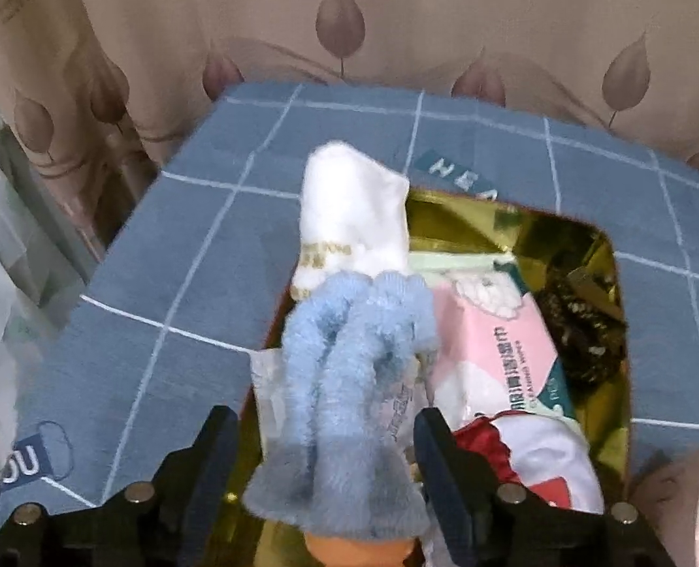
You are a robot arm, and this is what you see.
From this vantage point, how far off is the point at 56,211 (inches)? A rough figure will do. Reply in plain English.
The camera is separated from the point at 56,211 by 21 inches.
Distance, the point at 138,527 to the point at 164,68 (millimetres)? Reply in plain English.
distance from the point at 138,527 to the point at 164,68 is roughly 456 millimetres
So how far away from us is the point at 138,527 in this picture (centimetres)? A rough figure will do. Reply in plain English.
The point at 138,527 appears at a camera distance of 6 centimetres.
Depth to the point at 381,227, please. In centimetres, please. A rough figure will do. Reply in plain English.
Looking through the camera, the point at 381,227 is about 20 centimetres away.
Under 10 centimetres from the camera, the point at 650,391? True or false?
False
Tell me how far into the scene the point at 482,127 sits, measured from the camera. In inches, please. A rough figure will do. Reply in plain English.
Along the camera's viewing axis, the point at 482,127 is 13 inches out.
